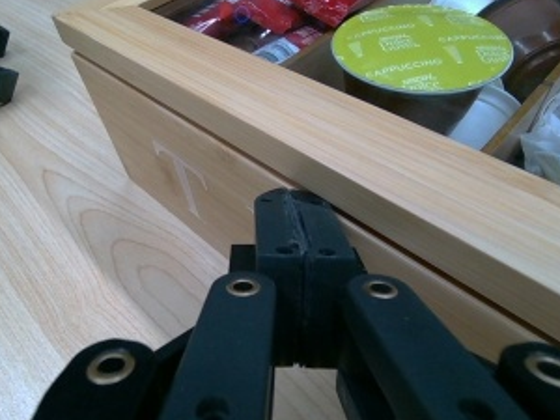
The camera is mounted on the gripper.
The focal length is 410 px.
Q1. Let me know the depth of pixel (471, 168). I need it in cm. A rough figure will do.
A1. 9

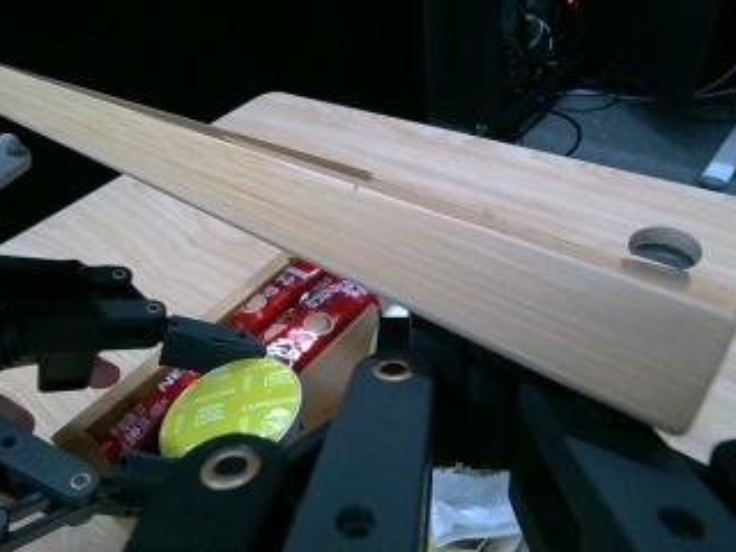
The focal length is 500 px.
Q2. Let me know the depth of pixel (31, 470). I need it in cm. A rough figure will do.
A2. 15

